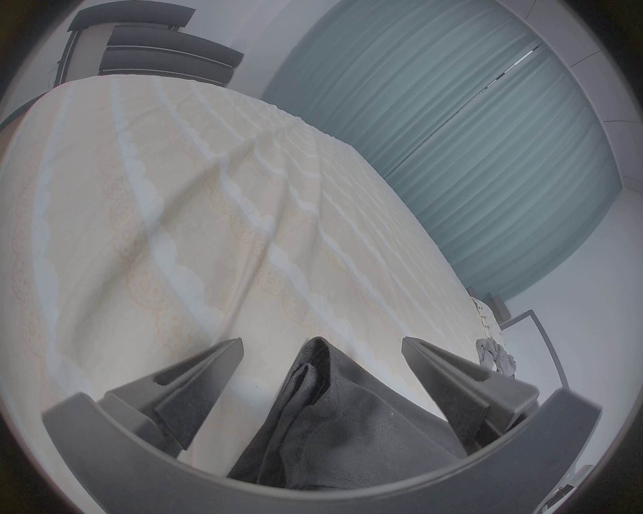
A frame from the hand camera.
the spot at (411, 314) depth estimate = 23.0 cm
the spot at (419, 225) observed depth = 91.3 cm
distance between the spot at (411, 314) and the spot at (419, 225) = 85.9 cm
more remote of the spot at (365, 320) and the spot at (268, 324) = the spot at (365, 320)
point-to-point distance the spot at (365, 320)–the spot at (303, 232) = 10.5 cm
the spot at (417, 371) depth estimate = 7.3 cm
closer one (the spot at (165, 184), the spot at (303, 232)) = the spot at (165, 184)
